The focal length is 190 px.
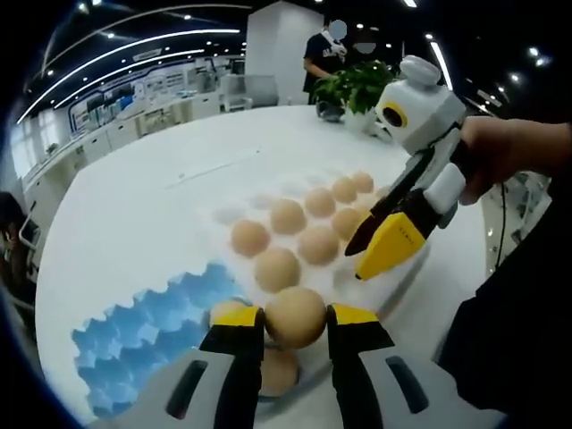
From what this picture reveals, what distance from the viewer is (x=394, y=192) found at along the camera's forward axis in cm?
16.1

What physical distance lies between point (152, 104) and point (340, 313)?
3.142m

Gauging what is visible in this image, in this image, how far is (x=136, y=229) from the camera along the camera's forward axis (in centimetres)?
23.9

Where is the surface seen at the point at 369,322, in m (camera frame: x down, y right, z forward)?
(0.052, 0.039, 0.078)

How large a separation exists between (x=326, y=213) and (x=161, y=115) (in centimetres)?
430.1

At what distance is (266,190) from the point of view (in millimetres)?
284

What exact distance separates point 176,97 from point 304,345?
3.309 metres

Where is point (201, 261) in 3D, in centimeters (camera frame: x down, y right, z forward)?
(5.5, -11.3, 21.4)

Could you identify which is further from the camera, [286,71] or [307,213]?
[286,71]

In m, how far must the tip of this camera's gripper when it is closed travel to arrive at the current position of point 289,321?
0.032

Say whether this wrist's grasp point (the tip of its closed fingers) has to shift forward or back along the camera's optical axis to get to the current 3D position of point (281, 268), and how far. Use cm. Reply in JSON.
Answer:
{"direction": "forward", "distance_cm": 4.3}

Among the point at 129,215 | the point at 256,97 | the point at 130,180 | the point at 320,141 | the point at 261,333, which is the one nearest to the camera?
the point at 261,333

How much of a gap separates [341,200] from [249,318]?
218mm

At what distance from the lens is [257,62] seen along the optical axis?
261.4cm

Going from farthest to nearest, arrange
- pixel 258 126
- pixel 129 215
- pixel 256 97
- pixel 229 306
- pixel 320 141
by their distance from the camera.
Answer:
pixel 256 97, pixel 258 126, pixel 320 141, pixel 129 215, pixel 229 306

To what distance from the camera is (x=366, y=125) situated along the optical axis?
704 mm

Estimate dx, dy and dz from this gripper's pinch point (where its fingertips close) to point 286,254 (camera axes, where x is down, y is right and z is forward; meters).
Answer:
(-0.016, -0.003, 0.053)

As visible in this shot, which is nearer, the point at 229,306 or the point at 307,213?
the point at 229,306

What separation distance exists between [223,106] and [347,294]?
285.5 cm

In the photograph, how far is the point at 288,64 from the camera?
2258 mm

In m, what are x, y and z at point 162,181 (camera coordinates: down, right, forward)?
(-0.080, -0.290, 0.347)

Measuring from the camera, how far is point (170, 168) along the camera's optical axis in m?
0.392

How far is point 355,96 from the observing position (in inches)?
22.65

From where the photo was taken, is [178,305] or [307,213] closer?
[178,305]

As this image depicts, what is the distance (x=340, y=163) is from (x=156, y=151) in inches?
22.77

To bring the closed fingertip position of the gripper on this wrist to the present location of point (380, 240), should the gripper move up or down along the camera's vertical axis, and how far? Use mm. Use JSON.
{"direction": "up", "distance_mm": 36}

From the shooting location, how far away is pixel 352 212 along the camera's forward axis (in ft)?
0.752
